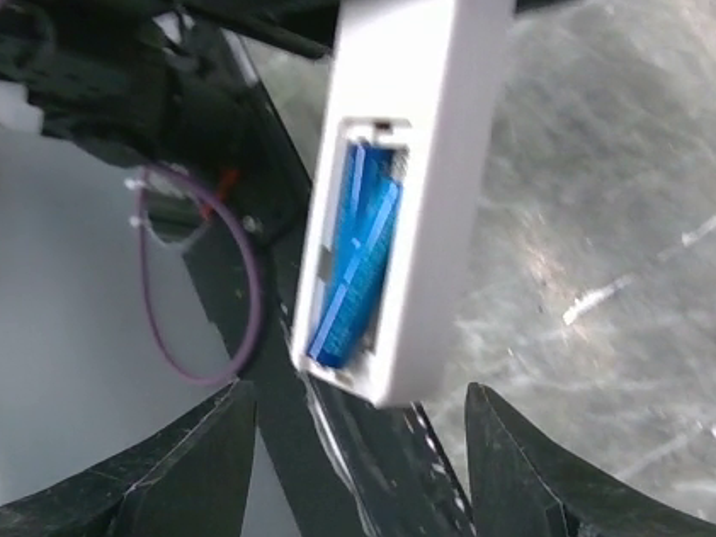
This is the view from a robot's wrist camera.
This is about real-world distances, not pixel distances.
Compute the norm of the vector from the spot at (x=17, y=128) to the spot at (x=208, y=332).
Roughly 185 mm

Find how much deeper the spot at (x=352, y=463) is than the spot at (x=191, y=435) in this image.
Roughly 305 mm

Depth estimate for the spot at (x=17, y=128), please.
Roughly 400 mm

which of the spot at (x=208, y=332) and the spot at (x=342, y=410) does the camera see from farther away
The spot at (x=208, y=332)

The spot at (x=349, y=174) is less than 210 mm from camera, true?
Yes

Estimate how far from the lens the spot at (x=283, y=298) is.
Roughly 461 mm

